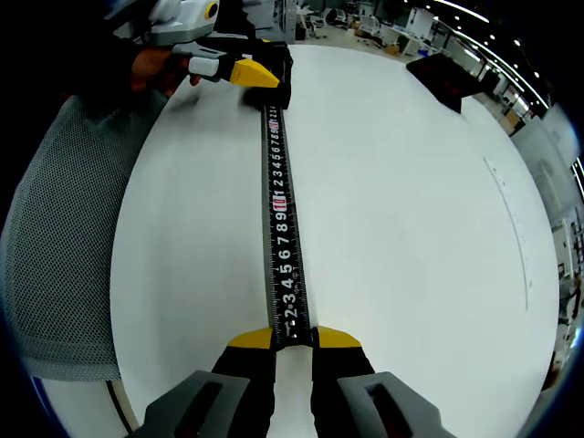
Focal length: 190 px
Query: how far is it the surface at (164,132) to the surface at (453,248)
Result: 376 mm
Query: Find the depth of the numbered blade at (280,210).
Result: 135 mm
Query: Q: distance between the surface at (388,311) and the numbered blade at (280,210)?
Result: 114 mm
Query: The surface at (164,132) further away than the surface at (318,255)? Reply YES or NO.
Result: YES
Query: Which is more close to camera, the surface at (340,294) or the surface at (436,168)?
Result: the surface at (340,294)
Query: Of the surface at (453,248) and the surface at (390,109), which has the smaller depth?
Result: the surface at (453,248)
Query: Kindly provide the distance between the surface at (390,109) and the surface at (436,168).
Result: 115 mm
